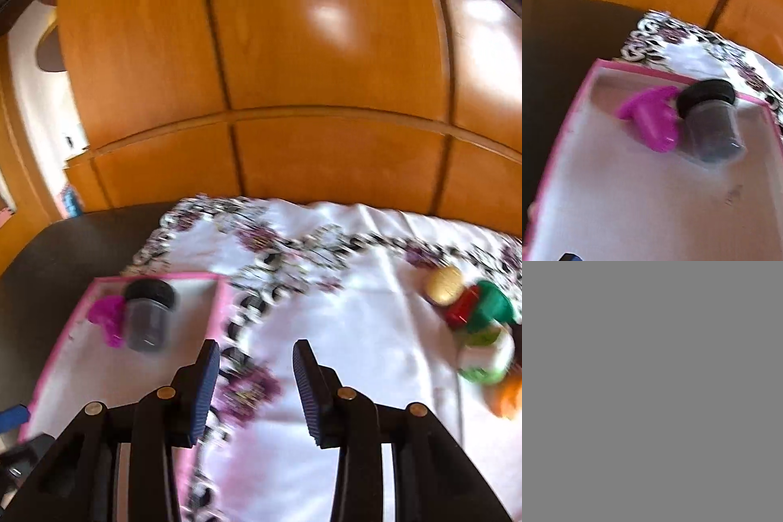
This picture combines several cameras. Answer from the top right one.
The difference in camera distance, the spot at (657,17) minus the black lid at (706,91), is 8.3 inches.
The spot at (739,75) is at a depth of 14.0 inches.
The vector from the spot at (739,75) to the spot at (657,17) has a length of 7.1 inches.
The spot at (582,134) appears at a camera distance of 8.7 inches.
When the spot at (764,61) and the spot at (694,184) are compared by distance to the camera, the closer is the spot at (694,184).
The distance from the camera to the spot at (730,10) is 17.8 inches.
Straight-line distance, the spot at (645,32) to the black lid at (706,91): 8.3 inches.
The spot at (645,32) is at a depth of 15.1 inches.
